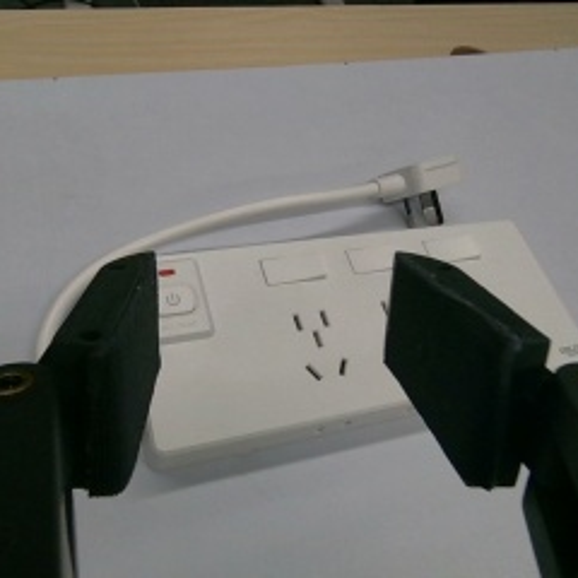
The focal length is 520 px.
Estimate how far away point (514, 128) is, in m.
0.369
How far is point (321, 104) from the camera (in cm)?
34.4
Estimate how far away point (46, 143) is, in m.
0.285
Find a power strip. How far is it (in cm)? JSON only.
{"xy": [275, 379], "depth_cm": 21.2}
